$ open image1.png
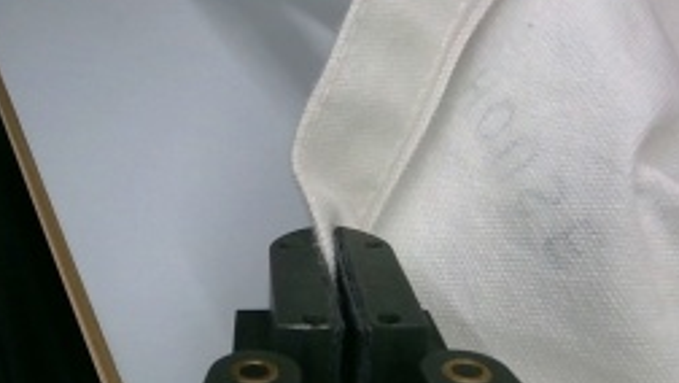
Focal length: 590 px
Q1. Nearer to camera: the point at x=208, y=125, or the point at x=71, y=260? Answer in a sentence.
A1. Of the point at x=208, y=125 and the point at x=71, y=260, the lower depth value goes to the point at x=71, y=260.

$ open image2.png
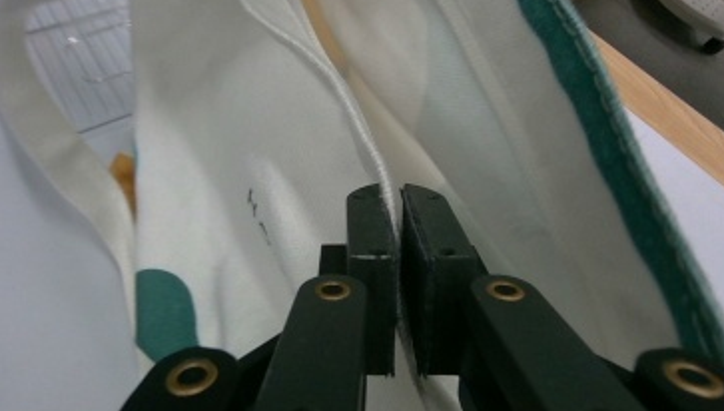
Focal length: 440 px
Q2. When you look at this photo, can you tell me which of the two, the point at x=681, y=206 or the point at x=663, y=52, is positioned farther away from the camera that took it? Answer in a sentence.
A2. Of the point at x=681, y=206 and the point at x=663, y=52, the one with the larger depth is the point at x=663, y=52.

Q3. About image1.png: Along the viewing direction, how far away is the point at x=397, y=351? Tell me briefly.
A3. The point at x=397, y=351 is at a depth of 7.8 cm.

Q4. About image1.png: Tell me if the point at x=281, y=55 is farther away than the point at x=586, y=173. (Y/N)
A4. Y.

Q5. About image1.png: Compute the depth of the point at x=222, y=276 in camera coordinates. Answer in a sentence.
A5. The distance between the camera and the point at x=222, y=276 comes out to 14.7 cm.

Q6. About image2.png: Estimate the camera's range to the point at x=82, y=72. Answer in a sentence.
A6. From the lens, the point at x=82, y=72 is about 28.6 cm away.

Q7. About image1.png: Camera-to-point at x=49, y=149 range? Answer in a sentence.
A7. The z-distance from the camera to the point at x=49, y=149 is 16.5 cm.

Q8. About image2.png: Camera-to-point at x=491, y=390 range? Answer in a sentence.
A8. As far as I can tell, the point at x=491, y=390 is 6.8 cm from the camera.

